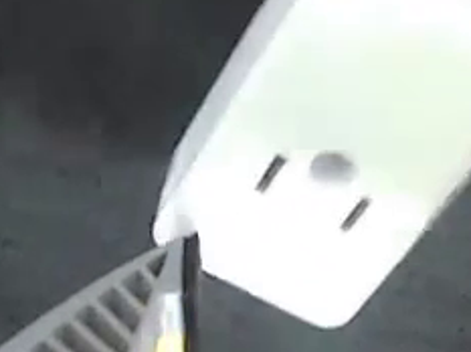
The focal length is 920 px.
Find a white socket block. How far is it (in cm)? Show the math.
Location: (381, 67)
Edge pixels: (248, 31), (469, 173)
Apparent span = √((469 − 248)² + (173 − 31)²) = 263 px
Physical span ≈ 3.2 cm
Distance from the camera = focal length × physical span ÷ apparent span = 920 × 3.2 ÷ 263 = 11.2 cm
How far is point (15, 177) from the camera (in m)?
0.135
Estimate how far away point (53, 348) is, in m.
0.103
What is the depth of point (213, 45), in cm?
12.7
